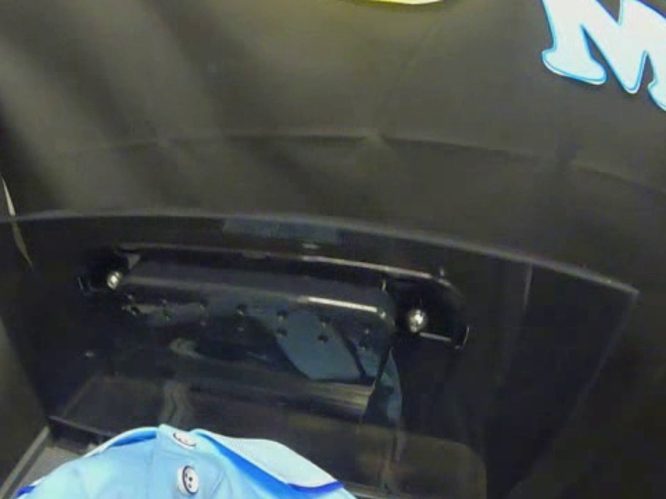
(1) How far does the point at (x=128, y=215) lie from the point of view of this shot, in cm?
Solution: 21.4 cm
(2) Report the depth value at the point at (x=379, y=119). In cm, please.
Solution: 71.0 cm
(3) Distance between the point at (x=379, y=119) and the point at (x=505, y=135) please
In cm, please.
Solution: 21.6 cm
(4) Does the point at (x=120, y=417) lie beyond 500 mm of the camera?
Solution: No
